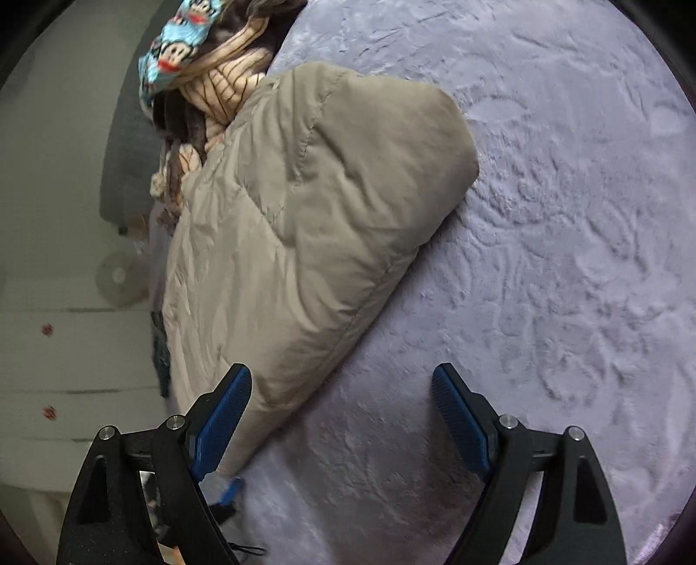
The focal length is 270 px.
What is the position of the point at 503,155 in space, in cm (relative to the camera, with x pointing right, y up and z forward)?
(7.0, 6.1, 8.9)

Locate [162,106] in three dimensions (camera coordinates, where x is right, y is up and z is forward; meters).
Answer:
(-0.382, 0.401, 0.352)

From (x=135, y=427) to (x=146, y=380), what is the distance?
0.371 m

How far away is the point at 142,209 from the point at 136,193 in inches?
4.90

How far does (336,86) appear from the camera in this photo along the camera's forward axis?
0.096 m

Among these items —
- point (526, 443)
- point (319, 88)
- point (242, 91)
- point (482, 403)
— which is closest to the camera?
point (526, 443)

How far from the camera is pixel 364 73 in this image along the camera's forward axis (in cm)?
14.8

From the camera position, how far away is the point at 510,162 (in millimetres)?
87

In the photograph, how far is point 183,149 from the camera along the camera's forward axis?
1.168 feet

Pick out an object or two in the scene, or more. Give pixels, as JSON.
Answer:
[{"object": "bed cover", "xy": [544, 261]}]

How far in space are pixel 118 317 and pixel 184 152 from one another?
1.997 meters

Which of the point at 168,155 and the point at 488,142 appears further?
the point at 168,155

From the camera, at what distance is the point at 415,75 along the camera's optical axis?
119 millimetres

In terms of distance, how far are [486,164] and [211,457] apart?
0.156 meters

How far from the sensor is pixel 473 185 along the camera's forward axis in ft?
0.326

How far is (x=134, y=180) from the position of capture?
110.4cm

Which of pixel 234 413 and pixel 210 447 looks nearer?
pixel 210 447

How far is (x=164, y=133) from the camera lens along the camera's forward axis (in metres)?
0.365
